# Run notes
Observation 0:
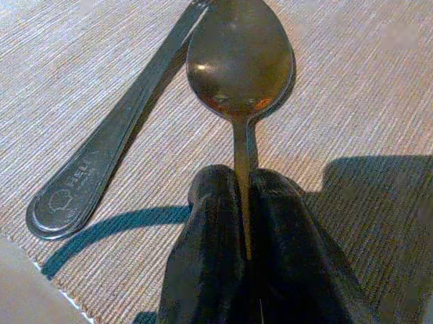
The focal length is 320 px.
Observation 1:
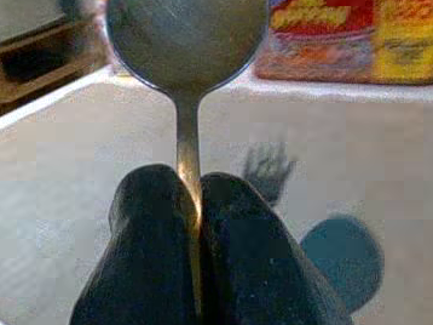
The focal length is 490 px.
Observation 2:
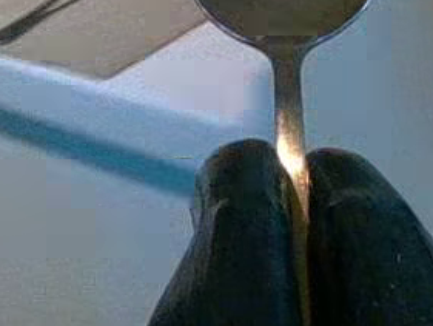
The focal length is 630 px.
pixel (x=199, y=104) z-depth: 33 cm
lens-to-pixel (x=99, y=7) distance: 48 cm
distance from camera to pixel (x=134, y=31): 43 cm
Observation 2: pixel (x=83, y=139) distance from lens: 41 cm
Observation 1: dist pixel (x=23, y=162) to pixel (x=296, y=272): 37 cm
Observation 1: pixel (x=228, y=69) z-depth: 12 cm
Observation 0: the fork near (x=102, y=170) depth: 11 cm
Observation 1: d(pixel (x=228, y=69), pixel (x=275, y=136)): 26 cm
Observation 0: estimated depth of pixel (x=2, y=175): 11 cm
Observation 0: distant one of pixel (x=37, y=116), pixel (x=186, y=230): pixel (x=37, y=116)
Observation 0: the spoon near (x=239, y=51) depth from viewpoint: 13 cm
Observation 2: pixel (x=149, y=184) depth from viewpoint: 40 cm
